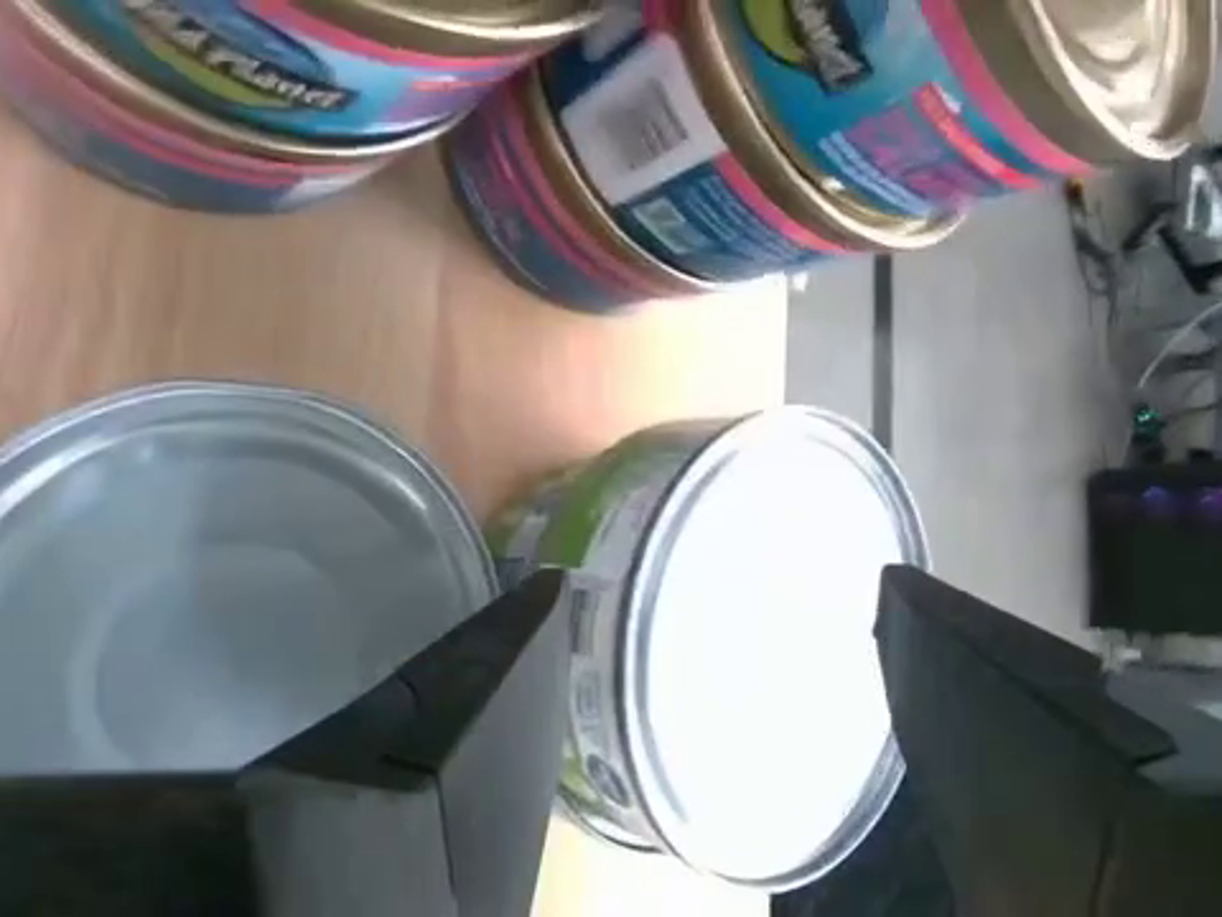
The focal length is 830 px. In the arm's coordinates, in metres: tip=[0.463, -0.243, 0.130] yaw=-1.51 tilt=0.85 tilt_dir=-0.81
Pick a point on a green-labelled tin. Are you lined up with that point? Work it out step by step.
Green-labelled tin: at (719, 648)
Where the gripper would land, going straight down: (611, 599)
Error right in the picture ≈ 0.023 m
Error up in the picture ≈ -0.008 m
Picture right, in the arm's axes = (cos(yaw), sin(yaw)) = (cos(-1.51), sin(-1.51)) = (0.061, -0.998)
Picture up, in the arm's axes = (-sin(yaw), cos(yaw)) = (0.998, 0.061)
Move = error right × picture right + error up × picture up = 0.023 × (0.061, -0.998) + (-0.008) × (0.998, 0.061) = (-0.007, -0.023) m
Target = tip + move = (0.463, -0.243) + (-0.007, -0.023) = (0.456, -0.266) m
Distance to move = √((-0.007)² + (-0.023)²) = 0.024 m
Lined up (within 0.02 m)? 0.024 ≥ 0.02, so no
